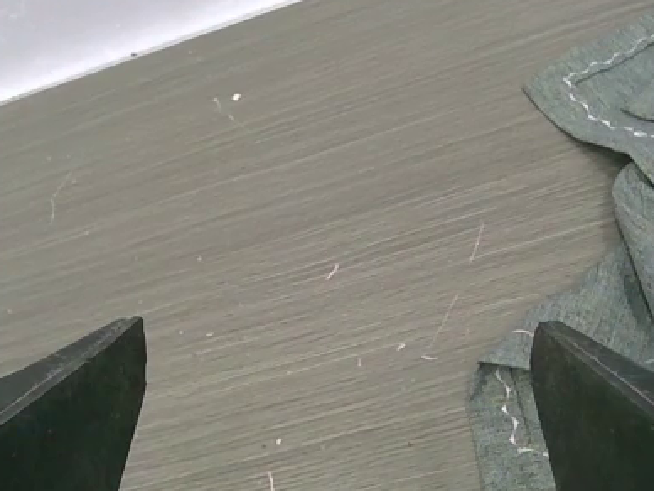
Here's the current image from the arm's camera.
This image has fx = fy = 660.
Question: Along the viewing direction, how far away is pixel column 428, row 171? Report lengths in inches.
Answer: ~17.6 in.

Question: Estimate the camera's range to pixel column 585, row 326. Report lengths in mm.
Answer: ~332 mm.

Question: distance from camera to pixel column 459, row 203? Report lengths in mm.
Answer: ~425 mm.

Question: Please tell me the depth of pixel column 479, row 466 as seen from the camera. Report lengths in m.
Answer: ~0.326 m.

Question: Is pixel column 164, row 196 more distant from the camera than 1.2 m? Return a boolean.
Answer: False

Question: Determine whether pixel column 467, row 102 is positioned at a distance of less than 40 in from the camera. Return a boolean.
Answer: True

